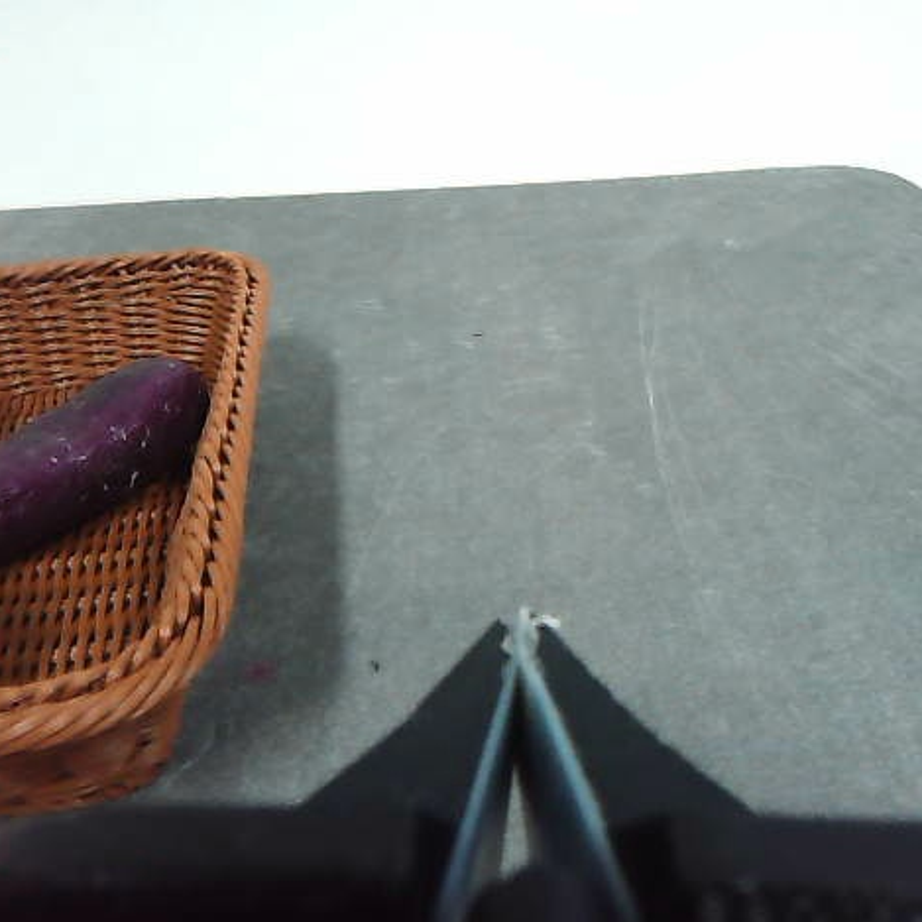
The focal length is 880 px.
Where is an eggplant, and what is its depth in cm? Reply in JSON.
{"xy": [126, 433], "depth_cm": 32.1}
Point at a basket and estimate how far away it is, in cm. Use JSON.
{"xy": [101, 624], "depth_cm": 28.5}
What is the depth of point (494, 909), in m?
0.08
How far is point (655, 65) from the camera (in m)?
0.68
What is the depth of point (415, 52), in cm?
64.9
